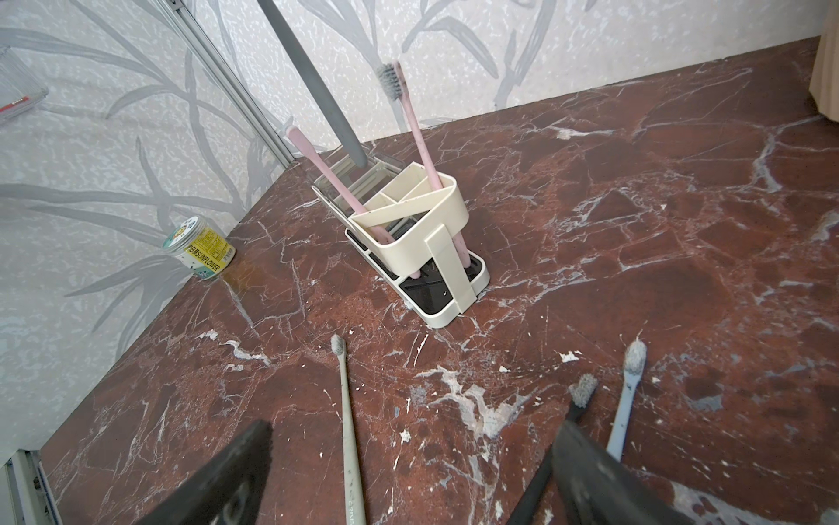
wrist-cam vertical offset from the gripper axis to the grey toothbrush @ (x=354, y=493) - Down 6.2 inches
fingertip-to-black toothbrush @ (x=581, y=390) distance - 6.2 inches
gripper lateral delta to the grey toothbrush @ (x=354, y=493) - Left 1.7 inches
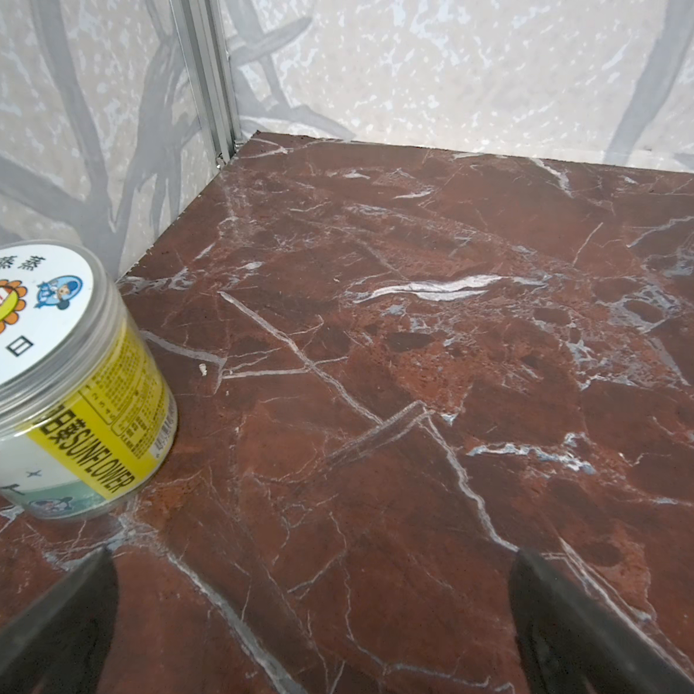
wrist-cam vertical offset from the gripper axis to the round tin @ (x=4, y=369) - Up 1.1 inches
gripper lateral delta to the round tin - Left 3.8 inches
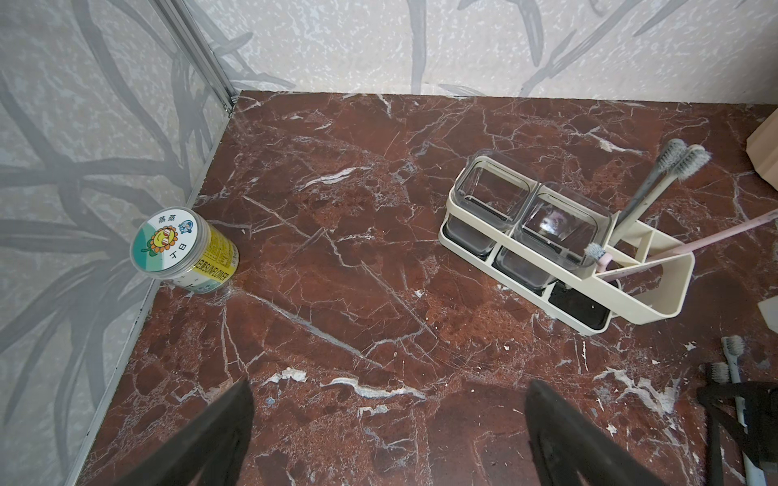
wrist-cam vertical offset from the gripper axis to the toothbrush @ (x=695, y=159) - Up 1.8 inches
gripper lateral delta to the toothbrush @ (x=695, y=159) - Right 9.3 inches
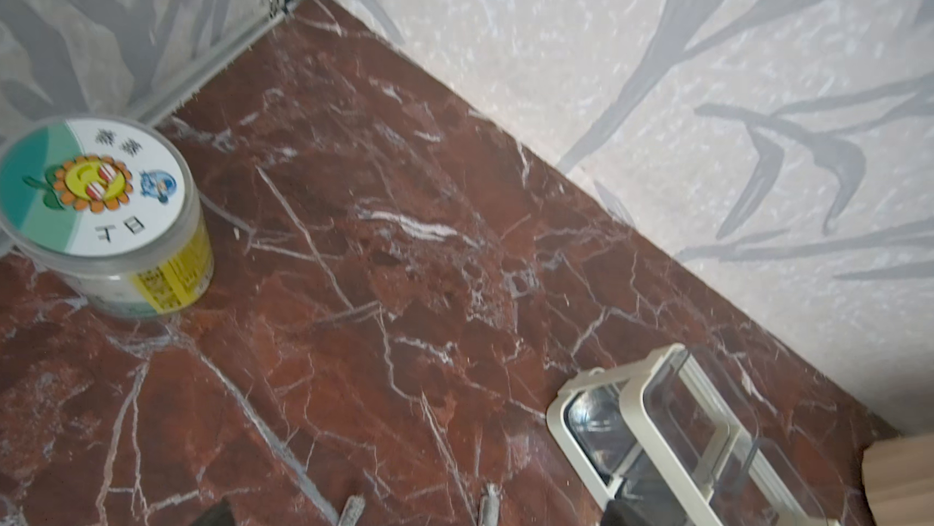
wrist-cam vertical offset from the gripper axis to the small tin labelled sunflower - Up 2.2 inches
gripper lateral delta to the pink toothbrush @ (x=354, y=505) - Left 1.7 inches
